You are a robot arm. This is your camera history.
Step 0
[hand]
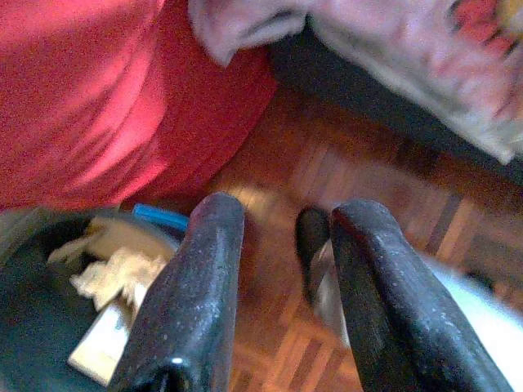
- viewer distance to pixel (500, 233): 61.2 cm.
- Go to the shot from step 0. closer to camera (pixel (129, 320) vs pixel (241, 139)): Pixel (129, 320).
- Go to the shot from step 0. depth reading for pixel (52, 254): 43.2 cm.
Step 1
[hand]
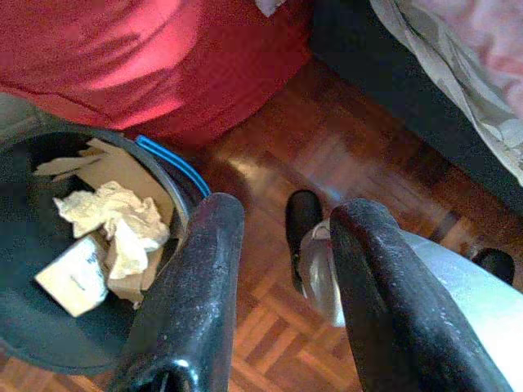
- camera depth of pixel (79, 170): 47.7 cm.
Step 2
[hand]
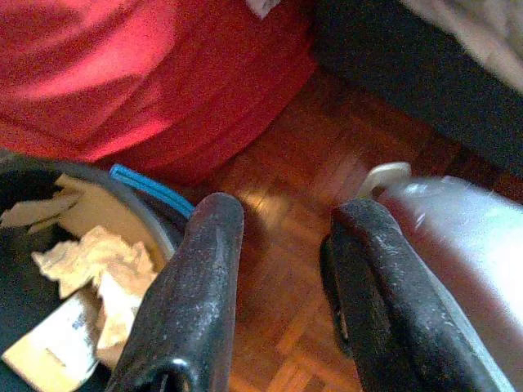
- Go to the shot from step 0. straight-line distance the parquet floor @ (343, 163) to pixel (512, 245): 35.3 cm.
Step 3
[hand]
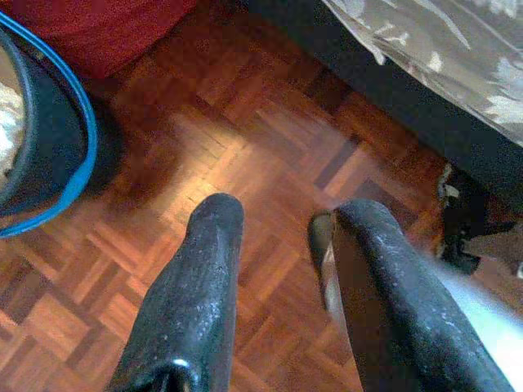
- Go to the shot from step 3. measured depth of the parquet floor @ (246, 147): 64.6 cm.
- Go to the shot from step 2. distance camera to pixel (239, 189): 55.6 cm.
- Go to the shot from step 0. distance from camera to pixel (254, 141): 65.1 cm.
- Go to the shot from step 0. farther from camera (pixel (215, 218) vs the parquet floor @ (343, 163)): The parquet floor @ (343, 163).
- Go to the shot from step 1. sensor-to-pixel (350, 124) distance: 61.6 cm.
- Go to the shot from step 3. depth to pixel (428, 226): 62.0 cm.
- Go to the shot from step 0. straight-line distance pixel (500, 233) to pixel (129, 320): 68.3 cm.
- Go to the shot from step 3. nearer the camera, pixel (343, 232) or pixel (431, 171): Pixel (343, 232).
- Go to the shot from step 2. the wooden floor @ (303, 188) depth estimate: 54.0 cm.
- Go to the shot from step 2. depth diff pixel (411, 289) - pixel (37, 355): -30.4 cm.
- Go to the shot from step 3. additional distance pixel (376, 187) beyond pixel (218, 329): 57.1 cm.
